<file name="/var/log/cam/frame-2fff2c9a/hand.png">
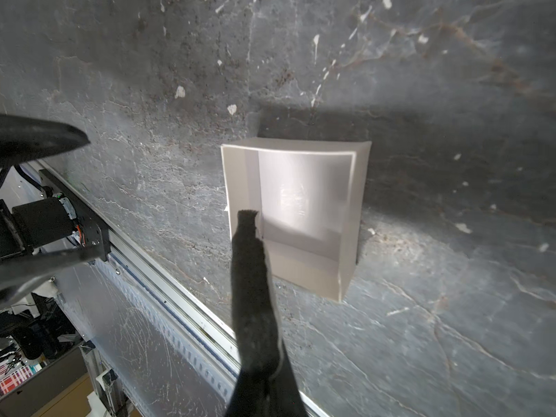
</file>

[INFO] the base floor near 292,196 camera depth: 15.3 centimeters
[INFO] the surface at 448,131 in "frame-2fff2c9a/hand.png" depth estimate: 10.3 centimeters
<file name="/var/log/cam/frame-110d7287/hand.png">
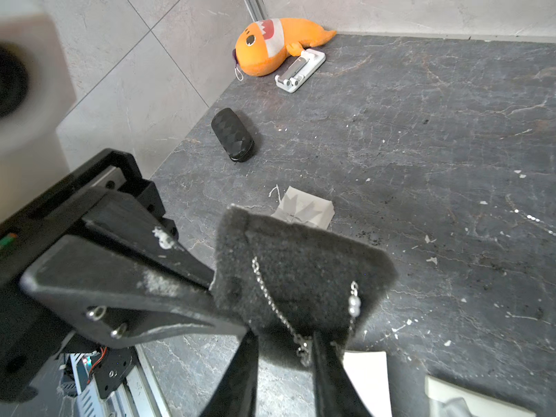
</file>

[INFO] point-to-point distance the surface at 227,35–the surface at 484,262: 76.3 centimeters
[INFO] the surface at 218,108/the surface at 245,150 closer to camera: the surface at 245,150
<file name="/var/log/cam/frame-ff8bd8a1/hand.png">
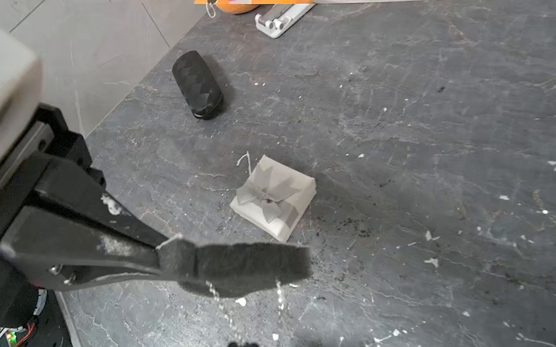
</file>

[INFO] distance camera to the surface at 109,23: 58.9 centimeters
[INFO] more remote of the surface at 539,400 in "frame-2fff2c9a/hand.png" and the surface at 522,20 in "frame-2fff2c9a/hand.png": the surface at 539,400 in "frame-2fff2c9a/hand.png"
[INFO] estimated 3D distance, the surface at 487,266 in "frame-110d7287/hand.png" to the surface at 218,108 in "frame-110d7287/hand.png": 60.8 centimeters
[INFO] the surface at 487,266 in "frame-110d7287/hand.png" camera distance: 24.1 centimeters
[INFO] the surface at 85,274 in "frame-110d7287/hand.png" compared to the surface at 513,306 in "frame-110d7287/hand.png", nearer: the surface at 85,274 in "frame-110d7287/hand.png"
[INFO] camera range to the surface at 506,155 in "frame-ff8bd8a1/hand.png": 34.4 centimeters
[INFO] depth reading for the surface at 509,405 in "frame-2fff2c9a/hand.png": 12.7 centimeters
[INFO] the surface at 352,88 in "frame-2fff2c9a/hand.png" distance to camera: 11.6 centimeters
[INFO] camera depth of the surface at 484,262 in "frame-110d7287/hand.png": 24.3 centimeters
